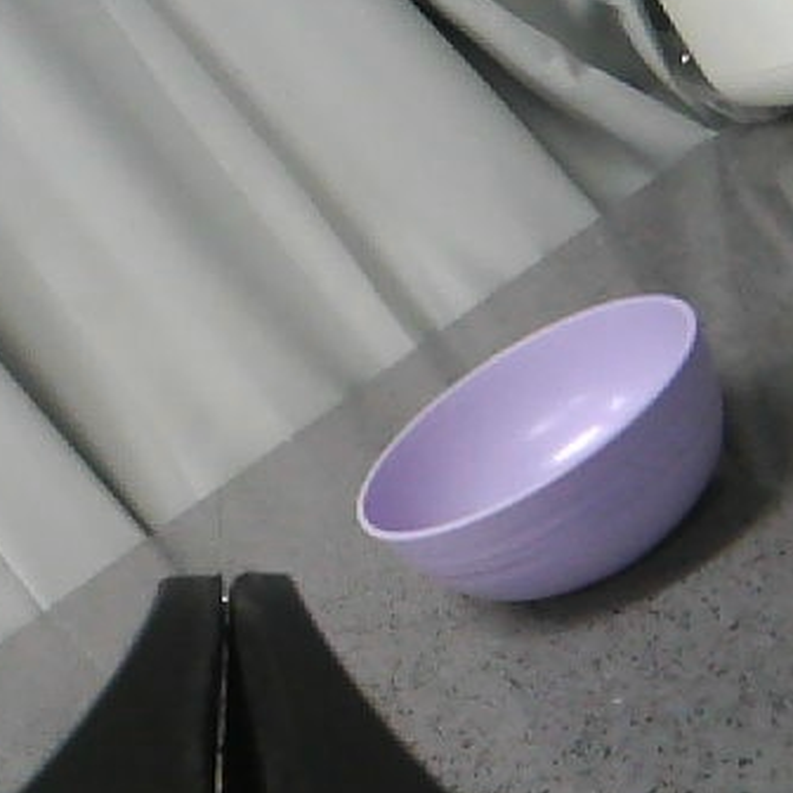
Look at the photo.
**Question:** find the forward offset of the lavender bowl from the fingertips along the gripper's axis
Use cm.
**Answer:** 30 centimeters

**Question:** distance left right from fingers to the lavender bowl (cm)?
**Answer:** 15 centimeters right

